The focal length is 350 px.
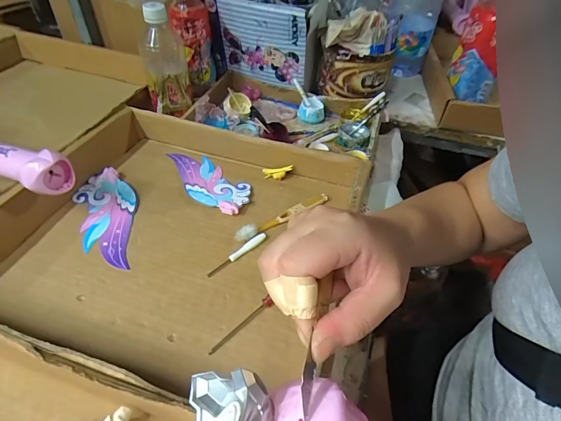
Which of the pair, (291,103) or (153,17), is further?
(291,103)

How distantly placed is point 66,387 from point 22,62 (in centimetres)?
67.0

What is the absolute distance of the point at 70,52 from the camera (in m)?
0.662

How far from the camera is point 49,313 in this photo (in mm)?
346

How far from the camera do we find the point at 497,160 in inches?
12.06

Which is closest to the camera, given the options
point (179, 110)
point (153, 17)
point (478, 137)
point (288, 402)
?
point (288, 402)

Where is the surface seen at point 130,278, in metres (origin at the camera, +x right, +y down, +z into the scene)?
(-0.162, 0.074, 0.378)

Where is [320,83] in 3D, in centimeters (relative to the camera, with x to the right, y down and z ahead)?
(7.3, -23.1, 63.2)

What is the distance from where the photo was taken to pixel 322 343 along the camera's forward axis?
17.3 centimetres

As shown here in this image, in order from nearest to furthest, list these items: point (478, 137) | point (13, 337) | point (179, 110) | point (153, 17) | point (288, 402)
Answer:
point (288, 402) < point (13, 337) < point (153, 17) < point (179, 110) < point (478, 137)

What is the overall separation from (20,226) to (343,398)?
1.338 ft

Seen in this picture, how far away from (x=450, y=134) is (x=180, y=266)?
52.5 cm

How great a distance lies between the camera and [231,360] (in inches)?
12.76

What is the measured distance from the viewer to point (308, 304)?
17.6cm

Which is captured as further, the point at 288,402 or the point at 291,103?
the point at 291,103

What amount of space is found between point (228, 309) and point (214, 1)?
473 millimetres

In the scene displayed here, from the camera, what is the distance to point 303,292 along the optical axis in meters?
0.175

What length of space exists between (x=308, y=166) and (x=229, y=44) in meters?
0.280

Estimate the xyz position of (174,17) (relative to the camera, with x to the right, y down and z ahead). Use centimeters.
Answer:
(-16.2, -29.3, 52.9)

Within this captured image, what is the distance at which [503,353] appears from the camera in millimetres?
268

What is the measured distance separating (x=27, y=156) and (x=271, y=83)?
399 millimetres

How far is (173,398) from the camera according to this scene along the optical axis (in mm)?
252
